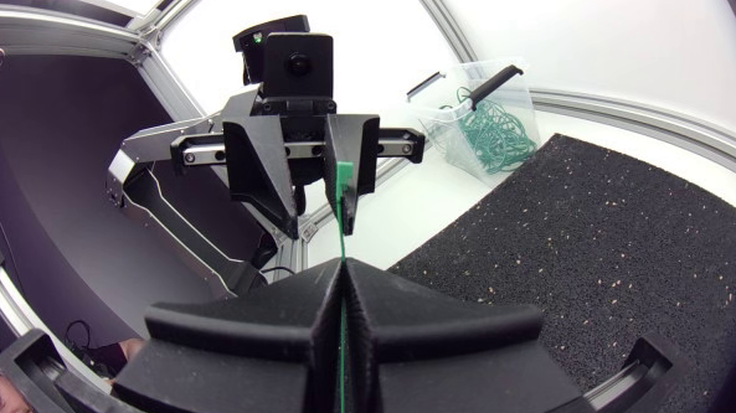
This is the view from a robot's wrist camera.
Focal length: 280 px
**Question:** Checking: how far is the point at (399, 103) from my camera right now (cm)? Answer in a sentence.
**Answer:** The point at (399, 103) is at a depth of 75.3 cm.

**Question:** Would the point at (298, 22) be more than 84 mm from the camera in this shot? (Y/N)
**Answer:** Y

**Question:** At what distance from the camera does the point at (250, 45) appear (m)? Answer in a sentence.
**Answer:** The estimated depth of the point at (250, 45) from the camera is 0.198 m.

